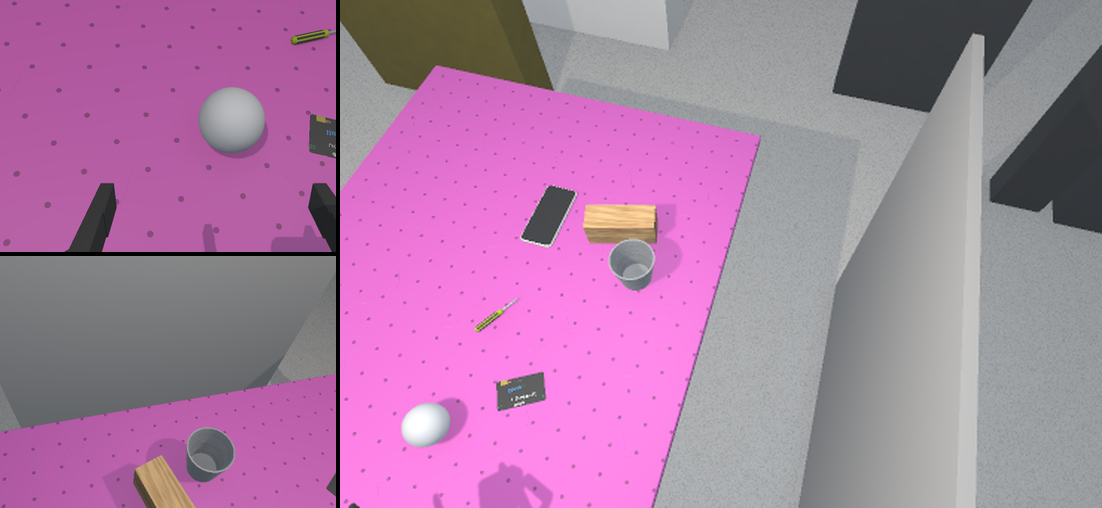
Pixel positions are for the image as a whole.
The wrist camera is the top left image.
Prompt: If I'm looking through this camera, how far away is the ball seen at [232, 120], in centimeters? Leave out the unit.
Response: 33.2

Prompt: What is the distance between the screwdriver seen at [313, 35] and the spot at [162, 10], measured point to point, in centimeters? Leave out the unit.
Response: 21.8

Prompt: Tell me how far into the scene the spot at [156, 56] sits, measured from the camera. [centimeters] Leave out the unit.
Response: 44.3

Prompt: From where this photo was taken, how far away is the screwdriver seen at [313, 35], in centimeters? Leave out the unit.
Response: 46.8

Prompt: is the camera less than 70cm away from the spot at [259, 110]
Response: yes

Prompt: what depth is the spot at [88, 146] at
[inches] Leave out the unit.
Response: 14.9

